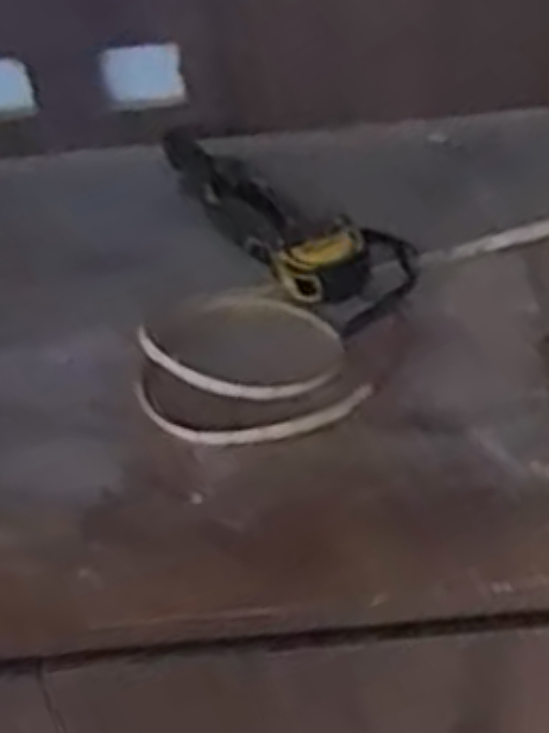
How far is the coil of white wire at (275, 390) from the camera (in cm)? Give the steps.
Endpoints: (133, 387), (375, 387)
Actual size ≈ 17.2 cm
Size in the image = 375 − 133 = 242 px
Focal length ≈ 1380 px
Distance from the camera = focal length × actual size ÷ size in the image = 1380 × 17.2 ÷ 242 = 98.1 cm
